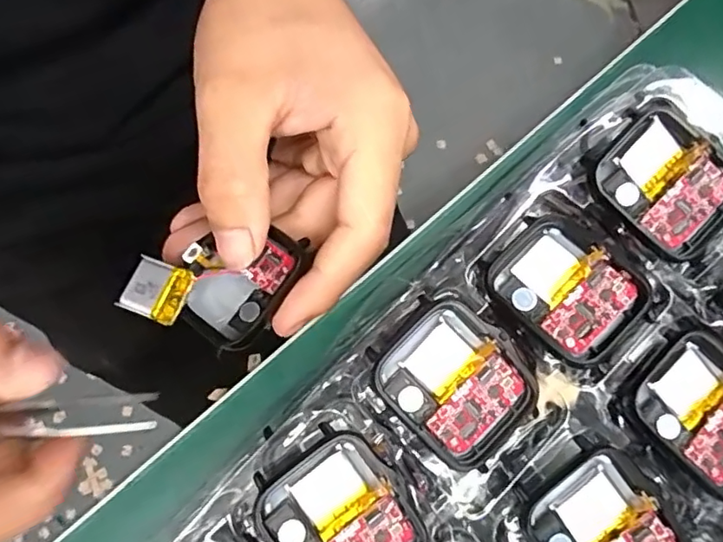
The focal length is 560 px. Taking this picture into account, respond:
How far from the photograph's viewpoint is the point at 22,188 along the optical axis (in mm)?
396

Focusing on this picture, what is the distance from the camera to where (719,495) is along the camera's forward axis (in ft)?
0.53

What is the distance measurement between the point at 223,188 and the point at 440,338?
0.274 feet

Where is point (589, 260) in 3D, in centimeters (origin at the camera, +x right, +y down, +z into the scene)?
(7.3, -0.3, 17.9)

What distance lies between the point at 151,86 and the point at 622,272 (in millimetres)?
296

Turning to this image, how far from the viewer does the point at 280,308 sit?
0.19 meters

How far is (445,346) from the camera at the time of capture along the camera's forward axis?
168 millimetres

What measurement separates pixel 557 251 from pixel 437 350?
52 millimetres

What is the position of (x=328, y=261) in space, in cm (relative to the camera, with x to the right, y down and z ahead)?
(-1.1, -0.3, 18.4)

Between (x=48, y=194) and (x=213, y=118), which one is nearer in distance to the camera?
(x=213, y=118)

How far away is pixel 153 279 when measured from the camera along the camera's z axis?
0.19 metres

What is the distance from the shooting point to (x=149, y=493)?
8.73 inches

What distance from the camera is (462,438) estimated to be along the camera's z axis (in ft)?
0.54

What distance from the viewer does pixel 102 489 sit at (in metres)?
0.90

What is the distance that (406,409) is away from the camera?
0.537ft

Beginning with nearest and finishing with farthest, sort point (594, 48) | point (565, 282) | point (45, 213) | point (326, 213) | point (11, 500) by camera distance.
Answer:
1. point (11, 500)
2. point (565, 282)
3. point (326, 213)
4. point (45, 213)
5. point (594, 48)

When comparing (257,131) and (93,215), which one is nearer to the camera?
(257,131)

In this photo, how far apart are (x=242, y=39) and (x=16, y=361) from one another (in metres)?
0.12

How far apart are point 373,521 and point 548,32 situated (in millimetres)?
1068

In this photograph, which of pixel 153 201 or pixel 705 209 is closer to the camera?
pixel 705 209

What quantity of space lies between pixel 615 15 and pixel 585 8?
5.4 cm

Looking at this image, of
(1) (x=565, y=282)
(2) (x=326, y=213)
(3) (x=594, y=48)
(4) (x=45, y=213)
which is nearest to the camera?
(1) (x=565, y=282)

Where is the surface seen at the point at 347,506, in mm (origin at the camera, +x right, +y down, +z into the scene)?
(-4, 67, 159)
